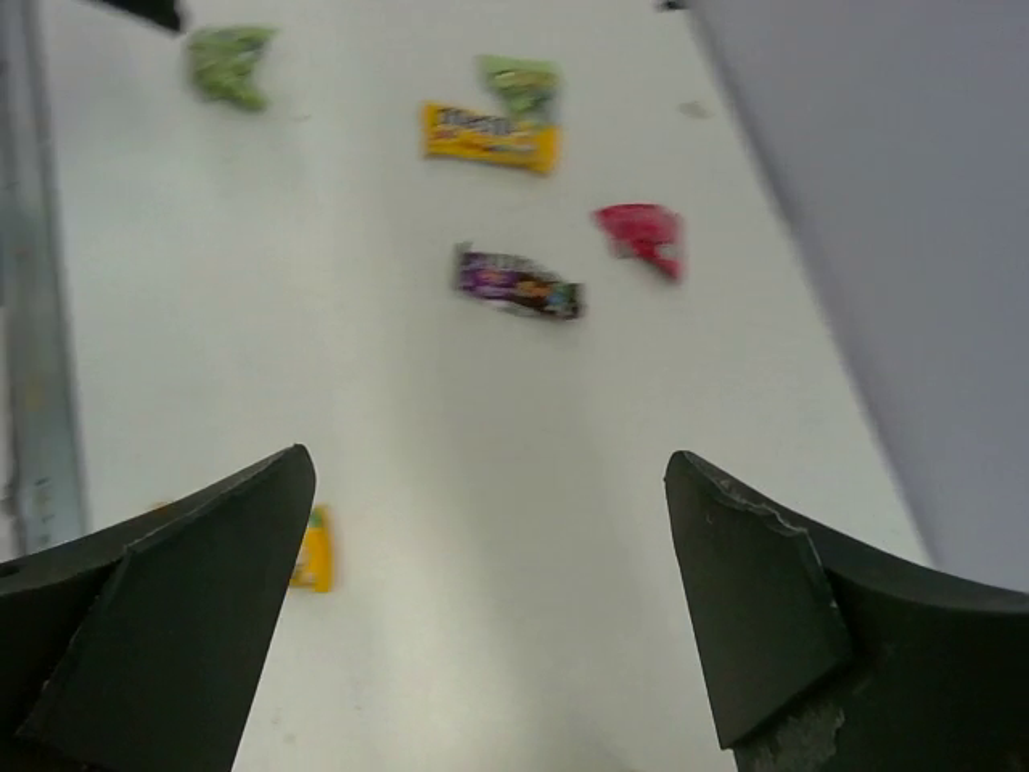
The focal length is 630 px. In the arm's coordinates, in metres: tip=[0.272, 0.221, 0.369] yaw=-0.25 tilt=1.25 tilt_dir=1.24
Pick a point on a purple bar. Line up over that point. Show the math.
Purple bar: at (516, 283)
Spot straight below the gripper: (385, 576)
Offset right in the image ≈ 0.094 m
Offset up in the image ≈ 0.252 m
Image right, in the arm's axes = (cos(yaw), sin(yaw)) = (cos(-0.25), sin(-0.25)) = (0.969, -0.247)
Image up, in the arm's axes = (-sin(yaw), cos(yaw)) = (0.247, 0.969)
Move = offset right · image right + offset up · image up = 0.094 · (0.969, -0.247) + 0.252 · (0.247, 0.969) = (0.153, 0.221) m
Target = tip + move = (0.272, 0.221) + (0.153, 0.221) = (0.425, 0.442) m
Distance to move = √(0.153² + 0.221²) = 0.269 m
Already lined up (within 0.02 m)? 0.269 ≥ 0.02, so no
